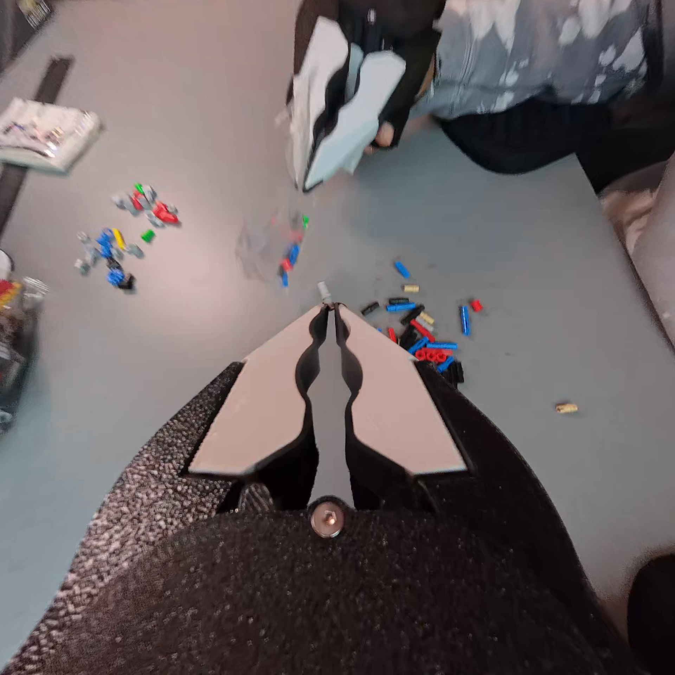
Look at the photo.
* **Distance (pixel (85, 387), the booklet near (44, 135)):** 294 millimetres.
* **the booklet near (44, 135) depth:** 304 millimetres.
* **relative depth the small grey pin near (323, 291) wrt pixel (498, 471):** 178 millimetres.
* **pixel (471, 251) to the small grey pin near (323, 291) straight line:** 142 millimetres.
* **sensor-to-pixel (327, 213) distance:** 278 millimetres.
